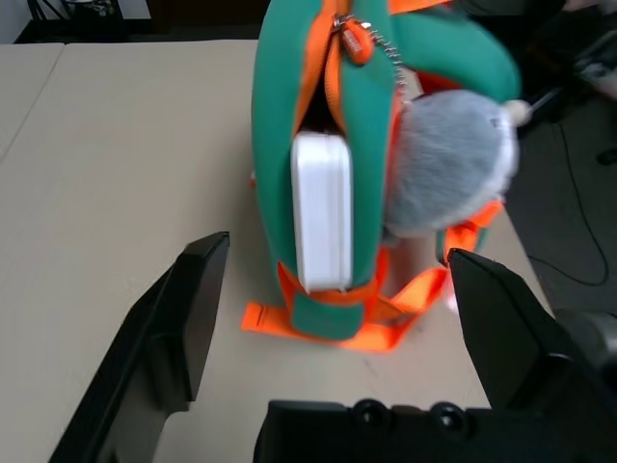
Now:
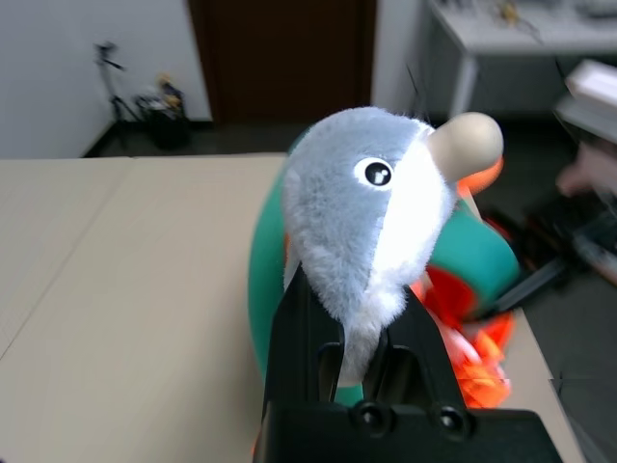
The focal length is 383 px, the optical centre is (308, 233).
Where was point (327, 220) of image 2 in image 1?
moved
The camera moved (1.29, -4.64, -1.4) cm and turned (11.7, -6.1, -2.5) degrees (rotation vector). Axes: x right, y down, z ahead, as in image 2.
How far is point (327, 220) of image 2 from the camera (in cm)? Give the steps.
Same point in image 1: it moved, so can't triangulate
Estimated depth ~ 9.9 cm
